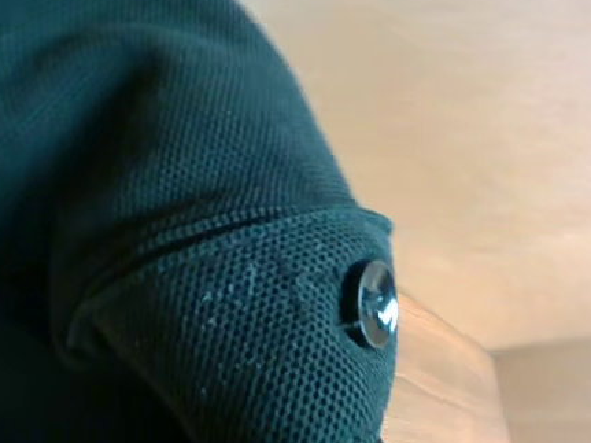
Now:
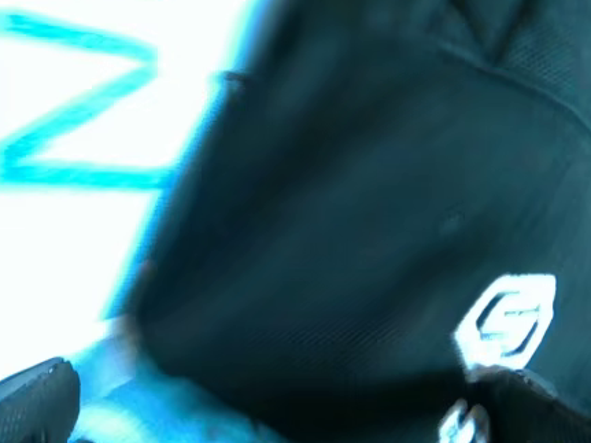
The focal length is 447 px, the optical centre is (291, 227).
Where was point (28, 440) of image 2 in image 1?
on the gripper
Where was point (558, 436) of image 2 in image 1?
on the gripper
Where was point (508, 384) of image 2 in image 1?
on the gripper
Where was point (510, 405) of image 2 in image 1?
on the gripper
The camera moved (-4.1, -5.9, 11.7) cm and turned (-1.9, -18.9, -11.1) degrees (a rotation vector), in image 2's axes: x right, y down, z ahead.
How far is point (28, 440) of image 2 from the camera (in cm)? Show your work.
Match in image 1: it moves with the camera, so can't triangulate
Depth ~ 8.0 cm
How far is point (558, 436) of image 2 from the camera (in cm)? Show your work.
Match in image 1: it moves with the camera, so can't triangulate
Depth ~ 7.5 cm
